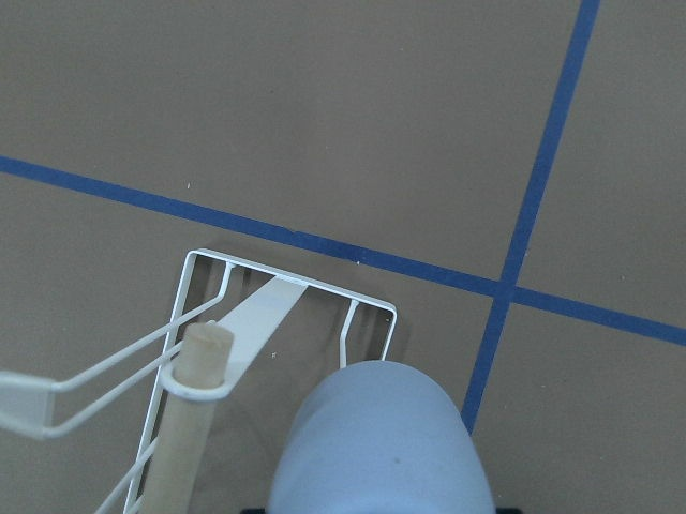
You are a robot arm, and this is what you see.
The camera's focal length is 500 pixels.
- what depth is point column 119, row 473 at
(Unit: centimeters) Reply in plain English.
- The distance between the lens and point column 119, row 473 is 33.7 centimeters.
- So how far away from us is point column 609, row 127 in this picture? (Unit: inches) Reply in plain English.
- The camera is separated from point column 609, row 127 by 11.1 inches.
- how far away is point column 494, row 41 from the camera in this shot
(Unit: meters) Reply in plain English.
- Measured from the camera, point column 494, row 41 is 0.282 meters away.
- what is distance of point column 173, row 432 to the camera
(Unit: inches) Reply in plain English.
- Seen from the camera, point column 173, row 432 lies at a depth of 5.4 inches.
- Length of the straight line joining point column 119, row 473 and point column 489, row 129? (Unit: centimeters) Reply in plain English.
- As the crow flies, point column 119, row 473 to point column 489, row 129 is 32.7 centimeters.
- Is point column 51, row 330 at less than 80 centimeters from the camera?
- yep
